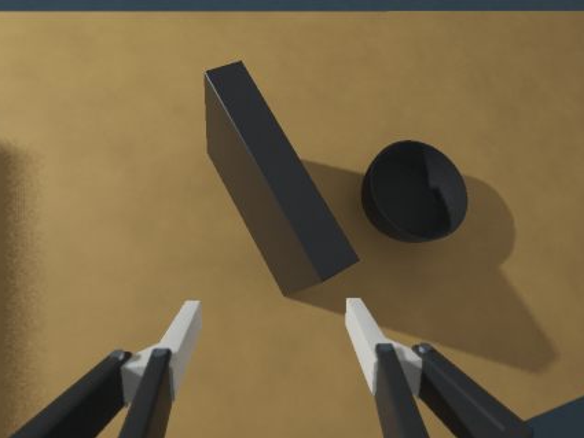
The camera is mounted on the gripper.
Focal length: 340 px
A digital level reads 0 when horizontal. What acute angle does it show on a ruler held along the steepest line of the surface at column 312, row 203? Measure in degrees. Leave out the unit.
0
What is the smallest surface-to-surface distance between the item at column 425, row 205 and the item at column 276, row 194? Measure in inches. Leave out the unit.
4
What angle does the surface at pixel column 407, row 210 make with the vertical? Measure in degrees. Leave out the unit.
90
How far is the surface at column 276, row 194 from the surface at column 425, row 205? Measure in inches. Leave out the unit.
10
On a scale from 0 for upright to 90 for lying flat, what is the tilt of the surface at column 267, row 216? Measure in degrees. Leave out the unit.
0
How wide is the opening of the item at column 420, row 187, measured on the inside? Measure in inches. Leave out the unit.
5
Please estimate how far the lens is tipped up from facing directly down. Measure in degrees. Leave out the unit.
21
